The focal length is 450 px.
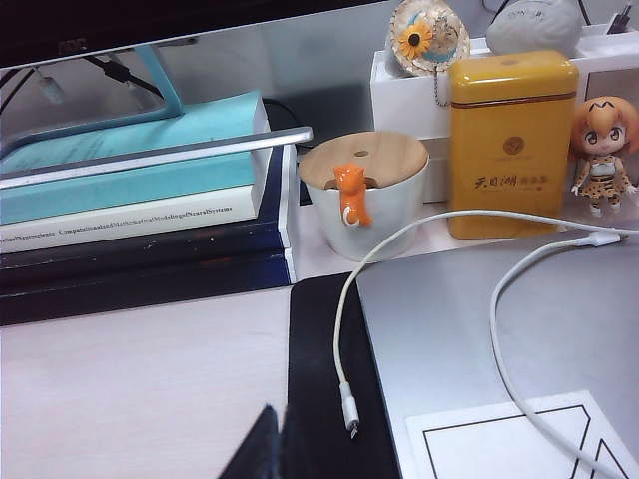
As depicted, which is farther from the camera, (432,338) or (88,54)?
(88,54)

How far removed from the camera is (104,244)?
365mm

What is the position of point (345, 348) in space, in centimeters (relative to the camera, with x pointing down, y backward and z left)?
(7.0, -28.8, -1.3)

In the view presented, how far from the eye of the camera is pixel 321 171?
1.134 feet

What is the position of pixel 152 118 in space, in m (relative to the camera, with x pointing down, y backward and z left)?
(-0.122, -0.465, 0.176)

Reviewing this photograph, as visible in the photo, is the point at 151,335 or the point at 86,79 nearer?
the point at 151,335

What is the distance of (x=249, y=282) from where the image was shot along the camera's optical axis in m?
0.358

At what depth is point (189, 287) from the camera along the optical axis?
360mm

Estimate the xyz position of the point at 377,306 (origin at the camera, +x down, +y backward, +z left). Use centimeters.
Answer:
(4.4, -29.1, -3.4)

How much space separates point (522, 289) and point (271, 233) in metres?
0.181

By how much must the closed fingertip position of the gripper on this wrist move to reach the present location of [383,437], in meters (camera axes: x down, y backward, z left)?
(0.066, -0.140, -0.039)

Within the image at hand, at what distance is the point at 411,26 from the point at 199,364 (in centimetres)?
30.0

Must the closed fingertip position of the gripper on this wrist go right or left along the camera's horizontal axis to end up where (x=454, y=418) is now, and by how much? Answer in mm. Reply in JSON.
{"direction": "right", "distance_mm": 71}

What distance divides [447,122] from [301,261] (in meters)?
0.172

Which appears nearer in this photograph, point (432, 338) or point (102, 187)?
point (432, 338)

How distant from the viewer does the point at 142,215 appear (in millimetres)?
361

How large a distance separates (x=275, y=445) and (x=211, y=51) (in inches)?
20.24

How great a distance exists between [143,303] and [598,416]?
31.4 cm

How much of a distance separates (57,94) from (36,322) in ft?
0.782

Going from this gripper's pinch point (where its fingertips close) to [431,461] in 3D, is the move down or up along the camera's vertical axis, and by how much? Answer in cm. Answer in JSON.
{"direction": "down", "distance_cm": 6.2}

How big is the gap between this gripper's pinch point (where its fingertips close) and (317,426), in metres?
0.167

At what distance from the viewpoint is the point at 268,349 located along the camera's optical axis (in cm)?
30.7

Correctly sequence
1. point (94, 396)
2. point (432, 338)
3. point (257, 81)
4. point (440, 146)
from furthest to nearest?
1. point (257, 81)
2. point (440, 146)
3. point (94, 396)
4. point (432, 338)

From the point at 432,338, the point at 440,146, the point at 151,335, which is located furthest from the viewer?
the point at 440,146

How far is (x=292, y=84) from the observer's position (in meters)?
0.542

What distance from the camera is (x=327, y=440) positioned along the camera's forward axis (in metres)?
0.241

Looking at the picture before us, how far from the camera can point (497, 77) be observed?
310 mm
